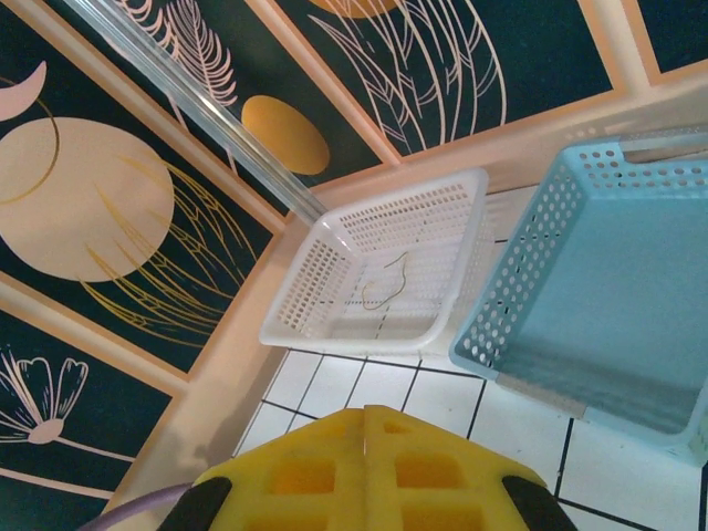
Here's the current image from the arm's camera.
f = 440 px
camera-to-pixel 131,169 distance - 27.8 inches
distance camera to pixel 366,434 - 3.0 inches
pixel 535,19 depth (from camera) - 17.3 inches
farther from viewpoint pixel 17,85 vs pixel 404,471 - Pixel 17,85
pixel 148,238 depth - 28.4 inches
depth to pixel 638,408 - 14.6 inches
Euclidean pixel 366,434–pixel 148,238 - 28.9 inches
